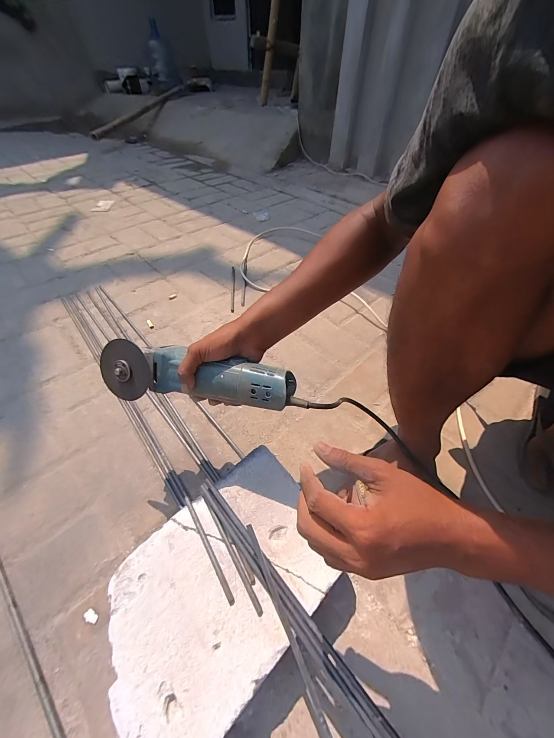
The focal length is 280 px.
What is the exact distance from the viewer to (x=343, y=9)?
1649 millimetres

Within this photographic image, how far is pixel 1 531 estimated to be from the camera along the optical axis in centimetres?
43.4

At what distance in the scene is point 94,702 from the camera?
0.32 metres

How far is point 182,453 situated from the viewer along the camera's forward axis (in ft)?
1.70

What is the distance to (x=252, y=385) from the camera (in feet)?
1.17

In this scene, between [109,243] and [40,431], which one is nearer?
[40,431]

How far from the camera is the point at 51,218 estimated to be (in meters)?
1.31

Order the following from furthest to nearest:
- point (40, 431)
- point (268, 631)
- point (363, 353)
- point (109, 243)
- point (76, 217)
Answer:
point (76, 217)
point (109, 243)
point (363, 353)
point (40, 431)
point (268, 631)

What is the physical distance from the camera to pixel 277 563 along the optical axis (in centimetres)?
35.3

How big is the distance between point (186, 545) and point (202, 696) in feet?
0.44

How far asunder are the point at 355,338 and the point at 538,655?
602 millimetres

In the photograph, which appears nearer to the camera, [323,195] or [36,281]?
[36,281]

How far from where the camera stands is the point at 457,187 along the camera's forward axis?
176 mm

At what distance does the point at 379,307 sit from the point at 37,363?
92.2 centimetres

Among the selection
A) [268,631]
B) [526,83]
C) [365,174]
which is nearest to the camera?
[526,83]

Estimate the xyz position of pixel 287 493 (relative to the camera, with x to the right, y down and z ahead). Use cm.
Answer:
(1.5, 17.8, 40.6)

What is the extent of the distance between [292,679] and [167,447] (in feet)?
1.20

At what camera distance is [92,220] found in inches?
50.55

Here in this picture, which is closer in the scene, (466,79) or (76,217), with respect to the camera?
(466,79)

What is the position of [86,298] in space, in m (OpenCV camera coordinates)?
(-0.575, -0.216, 0.847)

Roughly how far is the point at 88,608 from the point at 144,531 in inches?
3.96

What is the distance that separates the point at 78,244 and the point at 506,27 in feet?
4.44

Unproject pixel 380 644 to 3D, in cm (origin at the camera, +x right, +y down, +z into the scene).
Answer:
(13.1, 34.9, 36.2)
